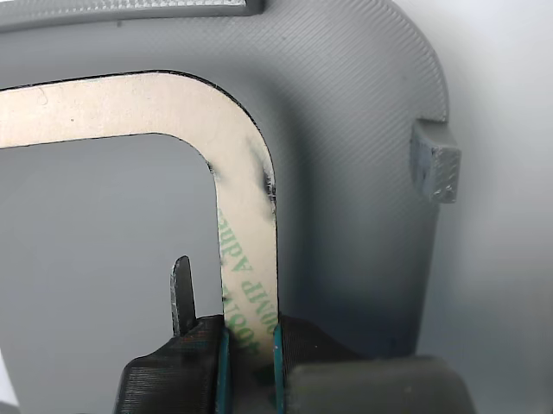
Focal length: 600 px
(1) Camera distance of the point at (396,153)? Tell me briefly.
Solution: The camera is 5.4 in from the point at (396,153).
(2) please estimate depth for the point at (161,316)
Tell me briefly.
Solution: 6.8 in from the camera.
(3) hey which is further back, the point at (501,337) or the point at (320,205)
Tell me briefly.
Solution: Farther: the point at (501,337)
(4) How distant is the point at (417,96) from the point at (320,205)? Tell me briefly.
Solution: Estimated: 1.4 in.
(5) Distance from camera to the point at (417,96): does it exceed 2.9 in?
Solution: Yes.
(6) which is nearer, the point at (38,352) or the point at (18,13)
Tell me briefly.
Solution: The point at (18,13) sits closer.
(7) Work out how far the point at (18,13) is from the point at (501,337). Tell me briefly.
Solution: 7.6 in or so.
